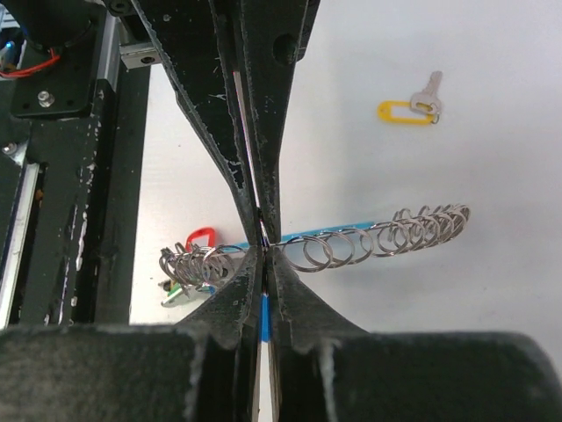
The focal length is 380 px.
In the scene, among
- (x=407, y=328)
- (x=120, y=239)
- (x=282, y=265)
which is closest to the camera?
(x=282, y=265)

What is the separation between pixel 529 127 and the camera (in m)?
0.327

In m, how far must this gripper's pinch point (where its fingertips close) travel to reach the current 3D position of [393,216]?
0.176

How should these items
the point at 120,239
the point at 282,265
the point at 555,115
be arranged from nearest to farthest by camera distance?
the point at 282,265 < the point at 120,239 < the point at 555,115

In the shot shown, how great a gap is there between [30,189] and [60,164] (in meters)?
0.031

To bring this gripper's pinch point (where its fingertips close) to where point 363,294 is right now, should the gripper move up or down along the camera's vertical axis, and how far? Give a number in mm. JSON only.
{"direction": "down", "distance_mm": 43}

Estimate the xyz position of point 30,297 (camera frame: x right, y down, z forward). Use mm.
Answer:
(-187, 64, 273)

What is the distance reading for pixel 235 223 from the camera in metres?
0.295

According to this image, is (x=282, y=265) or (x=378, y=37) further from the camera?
(x=378, y=37)

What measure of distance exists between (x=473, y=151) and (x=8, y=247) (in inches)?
15.09

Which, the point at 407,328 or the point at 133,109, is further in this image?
the point at 133,109

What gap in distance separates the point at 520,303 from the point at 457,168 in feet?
0.367

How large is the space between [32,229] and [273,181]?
0.828 feet

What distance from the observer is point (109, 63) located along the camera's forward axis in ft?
1.174

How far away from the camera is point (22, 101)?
332mm

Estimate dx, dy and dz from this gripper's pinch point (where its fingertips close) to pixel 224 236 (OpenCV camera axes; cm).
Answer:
(-3.7, 0.3, 14.2)

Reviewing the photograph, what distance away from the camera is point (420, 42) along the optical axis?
364mm

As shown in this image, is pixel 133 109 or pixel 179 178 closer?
pixel 179 178

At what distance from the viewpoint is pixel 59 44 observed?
1.134ft

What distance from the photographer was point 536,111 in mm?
333

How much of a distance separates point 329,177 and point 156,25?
0.223 meters

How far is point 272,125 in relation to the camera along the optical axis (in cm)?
12.7

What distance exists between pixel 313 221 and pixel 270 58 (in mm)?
193

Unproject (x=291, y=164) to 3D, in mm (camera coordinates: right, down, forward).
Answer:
(8, -38, 315)

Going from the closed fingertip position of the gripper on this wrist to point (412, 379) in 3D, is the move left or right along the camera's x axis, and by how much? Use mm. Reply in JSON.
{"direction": "right", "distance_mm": 17}

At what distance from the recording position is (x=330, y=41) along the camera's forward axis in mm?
366

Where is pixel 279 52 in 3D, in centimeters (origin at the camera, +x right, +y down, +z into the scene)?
(0.0, -4.8, 11.4)
